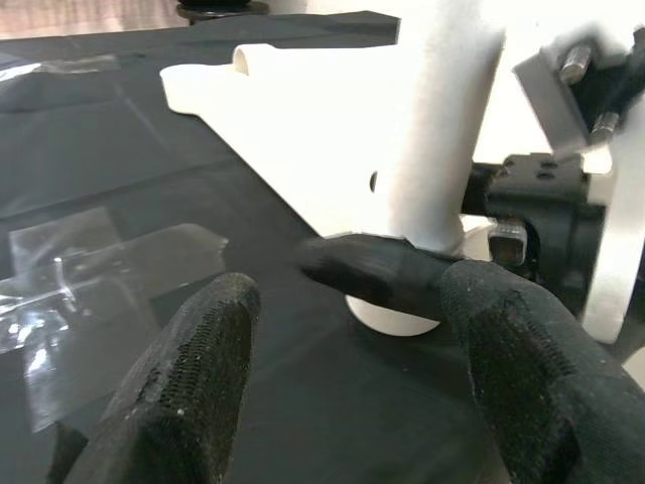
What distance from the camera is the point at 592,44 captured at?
4.08 inches

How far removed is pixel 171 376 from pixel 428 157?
0.119 metres

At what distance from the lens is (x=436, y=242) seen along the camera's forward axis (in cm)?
17.0

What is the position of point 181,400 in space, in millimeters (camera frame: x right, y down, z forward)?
(-22, 24, 61)

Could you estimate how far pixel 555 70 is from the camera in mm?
108

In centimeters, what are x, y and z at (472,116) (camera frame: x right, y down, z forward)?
(5.1, -4.4, 14.3)

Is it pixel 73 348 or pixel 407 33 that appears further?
pixel 73 348

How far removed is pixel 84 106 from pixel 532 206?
0.461 meters

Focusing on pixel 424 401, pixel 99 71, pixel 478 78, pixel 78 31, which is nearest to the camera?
pixel 478 78

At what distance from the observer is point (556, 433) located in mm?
59

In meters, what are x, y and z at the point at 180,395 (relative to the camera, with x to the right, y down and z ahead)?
(-0.022, 0.023, 0.062)

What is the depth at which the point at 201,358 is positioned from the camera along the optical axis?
2.69 inches

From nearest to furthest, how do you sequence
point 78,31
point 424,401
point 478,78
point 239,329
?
point 239,329, point 478,78, point 424,401, point 78,31

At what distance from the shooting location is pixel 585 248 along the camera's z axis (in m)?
0.130

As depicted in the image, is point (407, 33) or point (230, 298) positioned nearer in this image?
point (230, 298)

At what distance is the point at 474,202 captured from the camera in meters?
0.172

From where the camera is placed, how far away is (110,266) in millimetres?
245

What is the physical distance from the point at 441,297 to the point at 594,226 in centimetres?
6.3

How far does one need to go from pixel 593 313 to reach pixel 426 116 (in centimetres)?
8.6

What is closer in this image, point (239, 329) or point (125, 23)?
point (239, 329)

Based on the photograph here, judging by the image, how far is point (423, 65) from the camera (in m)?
0.133

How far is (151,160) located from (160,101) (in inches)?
5.50

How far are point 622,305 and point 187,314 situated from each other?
12.8 centimetres
